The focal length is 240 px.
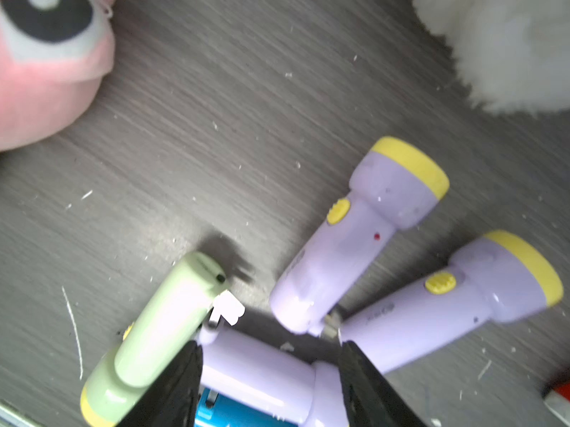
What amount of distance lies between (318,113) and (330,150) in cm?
2.4

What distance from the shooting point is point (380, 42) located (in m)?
0.151

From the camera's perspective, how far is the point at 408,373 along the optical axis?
19.0 centimetres

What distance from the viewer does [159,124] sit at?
160 mm

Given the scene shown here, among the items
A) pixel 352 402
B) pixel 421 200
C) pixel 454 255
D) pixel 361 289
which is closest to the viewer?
pixel 352 402

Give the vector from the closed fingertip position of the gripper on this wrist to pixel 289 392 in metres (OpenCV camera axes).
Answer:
(0.006, 0.058, 0.061)

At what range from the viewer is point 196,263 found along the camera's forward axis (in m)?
0.152

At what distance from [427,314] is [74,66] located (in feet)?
0.689

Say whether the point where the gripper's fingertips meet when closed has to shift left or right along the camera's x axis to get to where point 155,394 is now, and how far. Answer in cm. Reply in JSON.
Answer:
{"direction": "left", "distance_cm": 3.3}

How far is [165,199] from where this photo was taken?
0.169 metres

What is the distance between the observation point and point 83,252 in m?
0.177

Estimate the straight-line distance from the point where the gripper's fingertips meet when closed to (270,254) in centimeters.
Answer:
8.4

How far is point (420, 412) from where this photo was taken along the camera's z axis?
0.196 meters

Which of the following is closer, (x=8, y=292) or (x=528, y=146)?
(x=528, y=146)

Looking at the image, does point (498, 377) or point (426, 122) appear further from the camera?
point (498, 377)

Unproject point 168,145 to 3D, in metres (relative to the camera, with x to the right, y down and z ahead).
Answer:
(-0.081, -0.044, 0.162)

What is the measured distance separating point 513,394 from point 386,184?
0.203 metres

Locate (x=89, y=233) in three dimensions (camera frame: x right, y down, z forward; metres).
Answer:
(-0.147, 0.014, 0.174)

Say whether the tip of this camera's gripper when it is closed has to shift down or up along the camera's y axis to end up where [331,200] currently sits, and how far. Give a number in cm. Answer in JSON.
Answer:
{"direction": "up", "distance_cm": 6.0}

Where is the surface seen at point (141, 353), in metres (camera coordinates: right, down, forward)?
(-0.090, 0.082, 0.145)

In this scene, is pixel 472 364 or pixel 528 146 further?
pixel 472 364

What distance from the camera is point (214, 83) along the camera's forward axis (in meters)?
0.156

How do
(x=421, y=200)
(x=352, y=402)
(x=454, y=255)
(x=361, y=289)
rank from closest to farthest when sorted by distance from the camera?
1. (x=352, y=402)
2. (x=421, y=200)
3. (x=454, y=255)
4. (x=361, y=289)

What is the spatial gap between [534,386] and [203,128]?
305mm

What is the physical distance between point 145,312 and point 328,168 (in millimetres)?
148

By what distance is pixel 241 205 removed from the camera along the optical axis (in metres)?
0.169

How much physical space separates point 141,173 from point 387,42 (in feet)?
0.592
